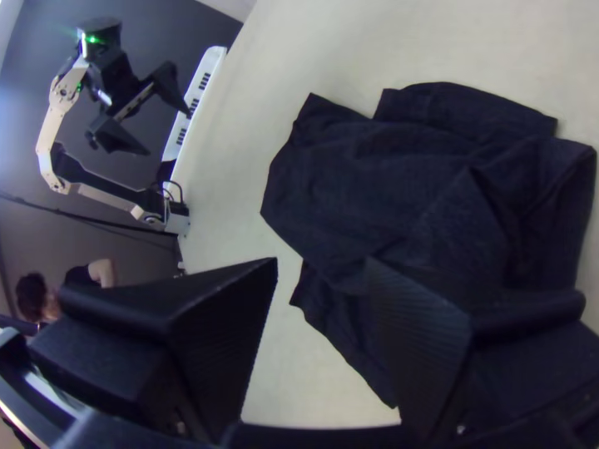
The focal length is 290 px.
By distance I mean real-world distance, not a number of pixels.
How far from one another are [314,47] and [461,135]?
0.991 feet

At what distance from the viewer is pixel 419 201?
0.204 m

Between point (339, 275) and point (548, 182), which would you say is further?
point (339, 275)

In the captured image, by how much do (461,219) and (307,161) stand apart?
7.41 inches

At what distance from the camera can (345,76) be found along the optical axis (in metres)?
0.321

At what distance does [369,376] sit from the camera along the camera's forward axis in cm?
23.7

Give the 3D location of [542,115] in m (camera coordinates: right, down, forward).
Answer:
(0.179, -0.075, 0.142)

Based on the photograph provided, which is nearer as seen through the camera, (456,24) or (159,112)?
(456,24)

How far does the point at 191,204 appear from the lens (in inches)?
27.71

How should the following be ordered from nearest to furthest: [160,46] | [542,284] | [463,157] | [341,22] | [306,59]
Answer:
1. [542,284]
2. [463,157]
3. [341,22]
4. [306,59]
5. [160,46]

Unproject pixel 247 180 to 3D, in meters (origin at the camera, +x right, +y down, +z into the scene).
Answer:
(-0.089, -0.073, 0.476)

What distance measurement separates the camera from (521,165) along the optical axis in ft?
0.491

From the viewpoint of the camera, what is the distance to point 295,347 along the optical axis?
0.331 metres

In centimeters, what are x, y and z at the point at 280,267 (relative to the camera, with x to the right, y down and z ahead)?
(-2.5, 5.6, 37.1)

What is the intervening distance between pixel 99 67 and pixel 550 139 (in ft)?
1.540

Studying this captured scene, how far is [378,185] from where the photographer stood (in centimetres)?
23.3

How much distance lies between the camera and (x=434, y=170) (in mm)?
195

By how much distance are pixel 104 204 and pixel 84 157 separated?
10.76 inches

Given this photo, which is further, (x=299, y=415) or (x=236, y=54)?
(x=236, y=54)

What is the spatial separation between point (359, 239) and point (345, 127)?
11.7cm

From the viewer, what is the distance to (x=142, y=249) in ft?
4.591

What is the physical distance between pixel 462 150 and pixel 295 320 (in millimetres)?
263

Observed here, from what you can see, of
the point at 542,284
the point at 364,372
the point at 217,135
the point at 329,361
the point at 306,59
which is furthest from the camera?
the point at 217,135
